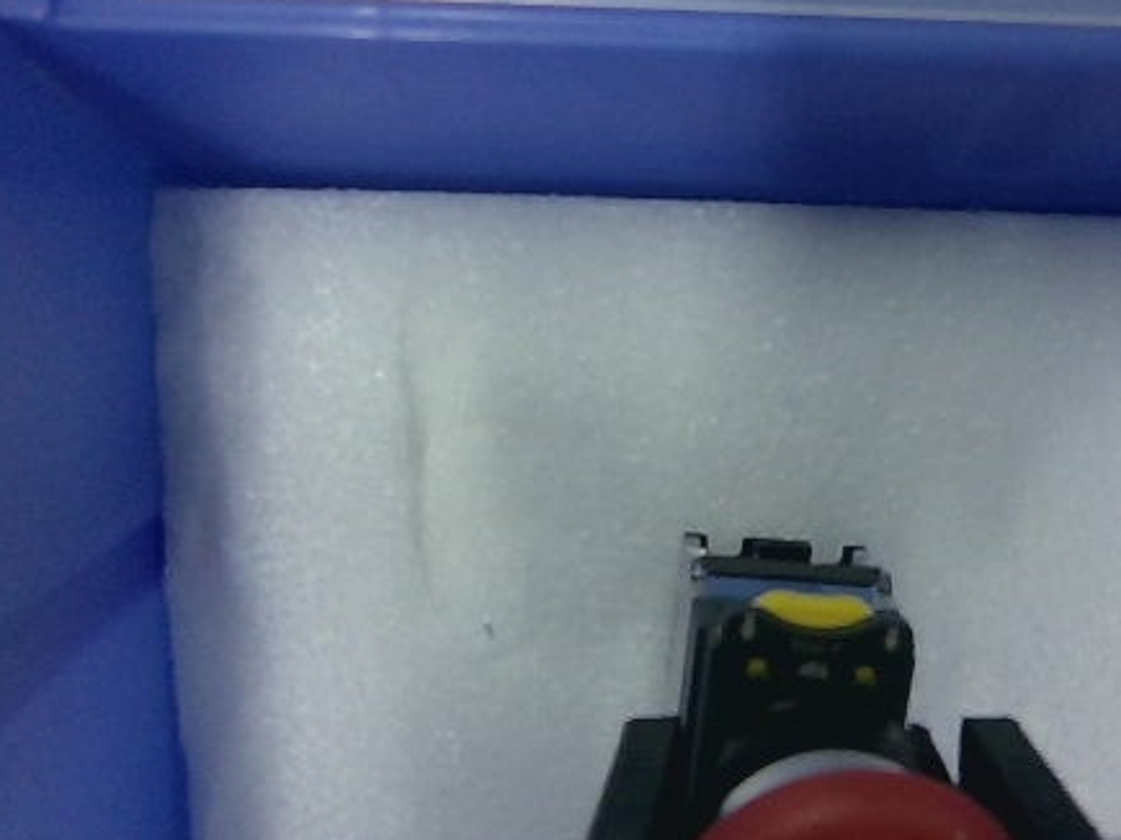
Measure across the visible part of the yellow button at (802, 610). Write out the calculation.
Actual span ≈ 1.5 cm
Endpoints: (755, 606), (868, 616)
Apparent span = √((868 − 755)² + (616 − 606)²) = 113 px
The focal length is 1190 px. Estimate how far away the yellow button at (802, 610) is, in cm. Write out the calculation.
Depth = focal length × actual span / apparent span = 1190 × 1.5 / 113 = 15.8 cm
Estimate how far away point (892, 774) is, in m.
0.119
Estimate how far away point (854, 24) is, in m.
0.145
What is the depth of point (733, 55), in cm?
14.7
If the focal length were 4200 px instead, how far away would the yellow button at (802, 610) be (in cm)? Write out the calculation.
Depth = focal length × actual span / apparent span = 4200 × 1.5 / 113 = 55.8 cm
